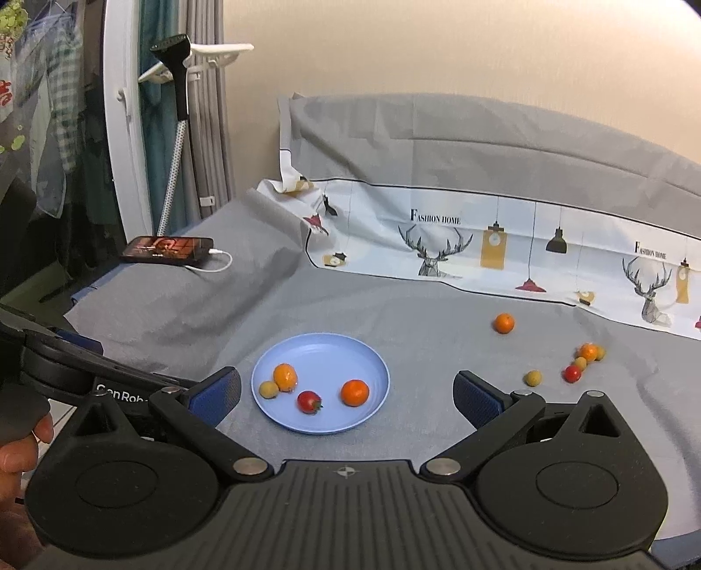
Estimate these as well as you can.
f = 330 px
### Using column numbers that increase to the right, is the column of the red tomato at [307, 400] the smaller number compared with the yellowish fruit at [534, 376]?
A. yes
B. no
A.

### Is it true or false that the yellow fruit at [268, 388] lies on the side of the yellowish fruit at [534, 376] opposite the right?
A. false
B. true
B.

